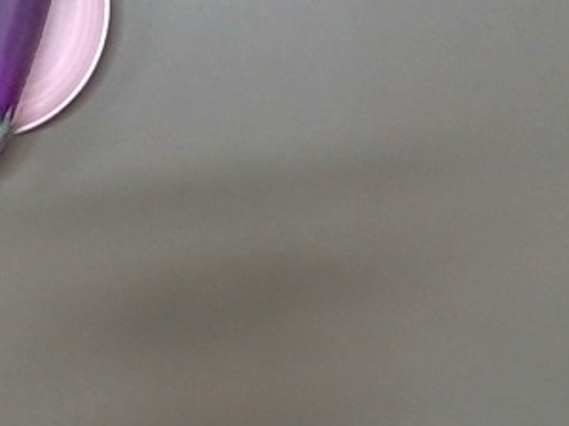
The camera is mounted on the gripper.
<question>Compute the depth of point (226, 353) in camera coordinates. Answer in mm.</question>
<answer>599</answer>
<question>Compute the depth of point (19, 180) in camera coordinates. Answer in mm.</question>
<answer>555</answer>
<question>Compute the depth of point (190, 222) in camera coordinates. Answer in mm.</question>
<answer>572</answer>
<question>Compute the depth of point (403, 194) in camera coordinates. Answer in mm.</question>
<answer>581</answer>
<question>Compute the depth of point (59, 233) in camera coordinates. Answer in mm.</question>
<answer>566</answer>
